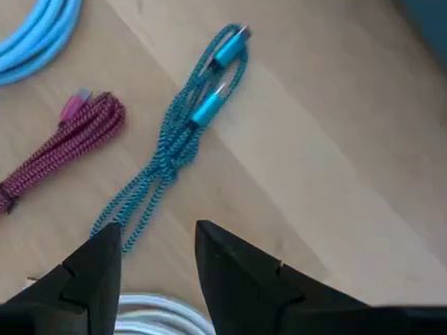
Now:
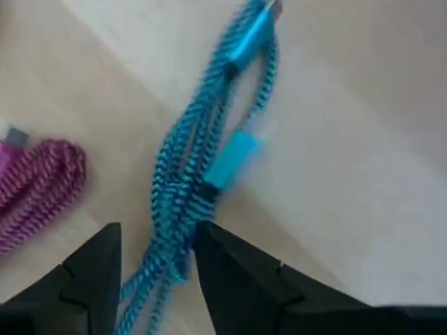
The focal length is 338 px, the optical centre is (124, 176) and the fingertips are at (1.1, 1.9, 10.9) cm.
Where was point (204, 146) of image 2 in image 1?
[194, 107]
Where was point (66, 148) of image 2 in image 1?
[114, 102]
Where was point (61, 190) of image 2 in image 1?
[107, 126]
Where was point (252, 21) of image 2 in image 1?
[230, 38]
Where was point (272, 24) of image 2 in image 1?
[243, 41]
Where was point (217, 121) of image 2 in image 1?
[204, 92]
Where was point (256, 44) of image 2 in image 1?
[233, 51]
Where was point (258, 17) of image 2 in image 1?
[234, 36]
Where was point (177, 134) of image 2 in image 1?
[180, 98]
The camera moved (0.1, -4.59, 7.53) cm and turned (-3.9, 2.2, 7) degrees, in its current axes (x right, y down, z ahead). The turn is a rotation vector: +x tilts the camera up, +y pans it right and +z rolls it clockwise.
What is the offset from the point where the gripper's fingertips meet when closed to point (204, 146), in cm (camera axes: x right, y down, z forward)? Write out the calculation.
In image 1: (194, 107)
Lens distortion: small
Corrected for the turn = (194, 107) rotated by (3.9, -2.2, -7) degrees = (171, 76)
Shift in y = 76 − 146 = -70 px
Pixels from centre = 76 − 176 = -100 px
Depth = (focal length × move down − pixels from centre × move ahead) / shift = (338 × (-4.59) − (-100) × 7.53) / (-70) = (-1551.42 − (-753)) / (-70) = -798.42 / (-70) = 11.4 cm
Right of the camera = (x − centre x) × depth / focal length = (204 − 124) × 11.4 / 338 = 2.7 cm
Down from the camera = (y − centre y) × depth / focal length = (146 − 176) × 11.4 / 338 = -1.0 cm
From the fingertips = (right, down, depth) − fingertips = (2.7, -1.0, 11.4) − (1.1, 1.9, 10.9) = (1.6, -2.9, 0.5) cm
Between the fingers? no
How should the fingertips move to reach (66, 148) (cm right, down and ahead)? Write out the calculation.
In image 1: (114, 102)
Lens distortion: small
Corrected for the turn = (114, 102) rotated by (3.9, -2.2, -7) degrees = (90, 80)
Shift in y = 80 − 148 = -68 px
Pixels from centre = 80 − 176 = -96 px
Depth = (focal length × move down − pixels from centre × move ahead) / shift = (338 × (-4.59) − (-96) × 7.53) / (-68) = (-1551.42 − (-722.88)) / (-68) = -828.54 / (-68) = 12.2 cm
Right of the camera = (x − centre x) × depth / focal length = (66 − 124) × 12.2 / 338 = -2.1 cm
Down from the camera = (y − centre y) × depth / focal length = (148 − 176) × 12.2 / 338 = -1.0 cm
From the fingertips = (right, down, depth) − fingertips = (-2.1, -1.0, 12.2) − (1.1, 1.9, 10.9) = (-3.2, -2.9, 1.3) cm
Between the fingers? no
